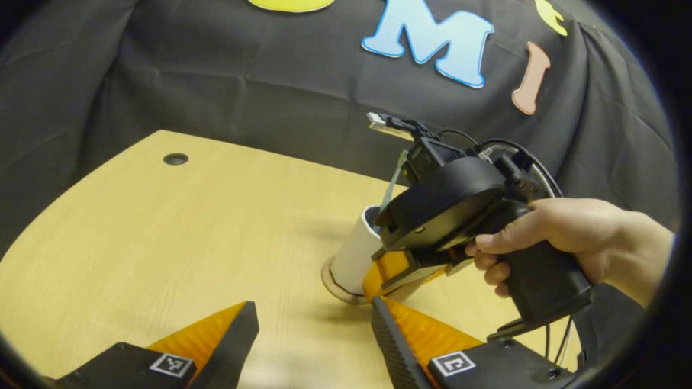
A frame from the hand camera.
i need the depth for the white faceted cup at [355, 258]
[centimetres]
It's roughly 28.4cm from the lens.
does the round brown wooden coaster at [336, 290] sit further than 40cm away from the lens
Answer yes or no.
No
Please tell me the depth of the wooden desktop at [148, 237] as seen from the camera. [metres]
0.250m from the camera.
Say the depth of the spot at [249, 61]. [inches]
Maybe 24.7in.
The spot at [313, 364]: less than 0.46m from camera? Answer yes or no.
Yes
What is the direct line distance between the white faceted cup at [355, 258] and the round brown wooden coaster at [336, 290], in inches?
Estimated: 2.5in.
